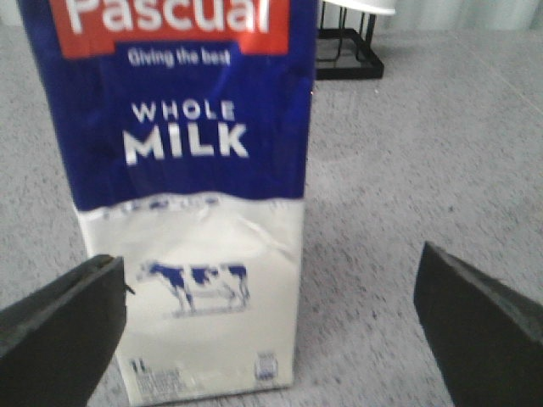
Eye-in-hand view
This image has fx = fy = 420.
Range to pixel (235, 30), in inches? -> 4.1 inches
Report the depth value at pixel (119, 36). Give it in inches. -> 4.0 inches
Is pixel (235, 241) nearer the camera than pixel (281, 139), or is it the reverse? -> Pixel (281, 139)
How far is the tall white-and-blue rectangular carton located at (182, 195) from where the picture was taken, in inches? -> 5.2 inches
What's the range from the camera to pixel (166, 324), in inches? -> 6.3 inches
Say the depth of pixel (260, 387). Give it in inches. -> 7.8 inches
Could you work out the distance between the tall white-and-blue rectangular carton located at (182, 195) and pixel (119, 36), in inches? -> 2.0 inches
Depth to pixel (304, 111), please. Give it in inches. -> 4.7 inches
